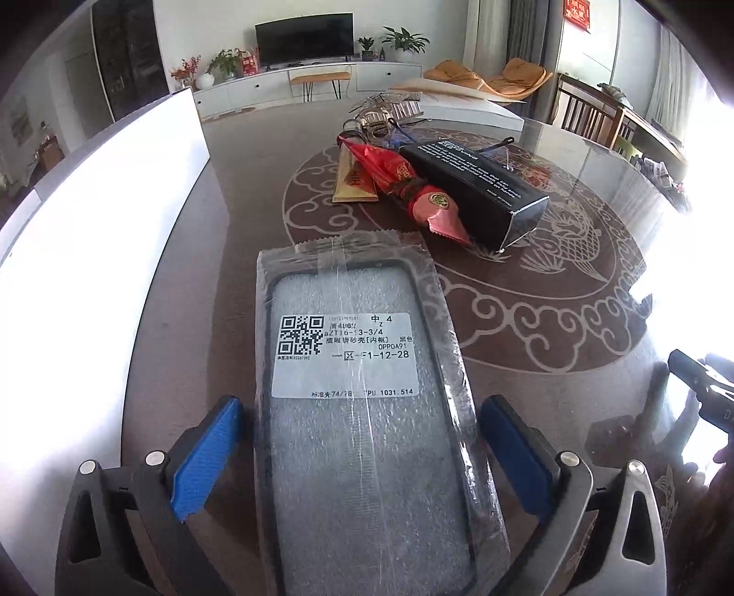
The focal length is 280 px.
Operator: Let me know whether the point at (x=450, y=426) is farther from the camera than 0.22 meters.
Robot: Nope
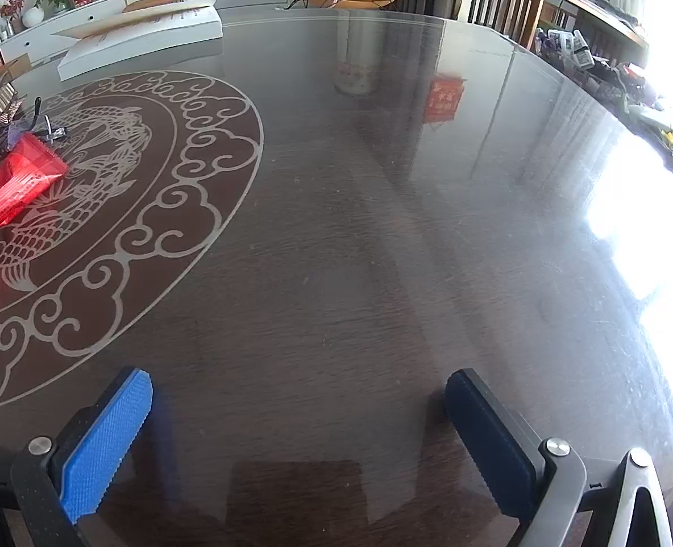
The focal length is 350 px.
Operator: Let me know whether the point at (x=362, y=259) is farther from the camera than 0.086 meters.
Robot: Yep
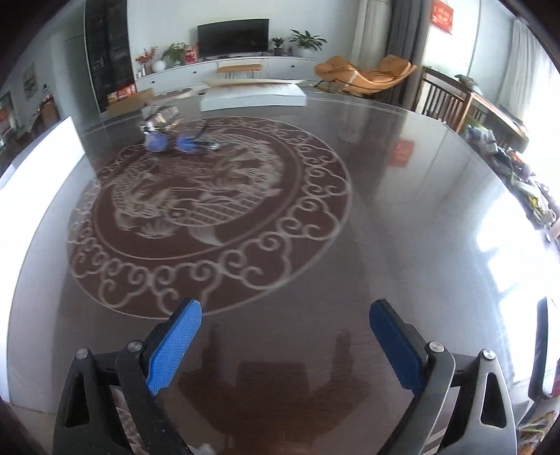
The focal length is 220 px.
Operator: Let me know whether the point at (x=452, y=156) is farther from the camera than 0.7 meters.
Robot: Nope
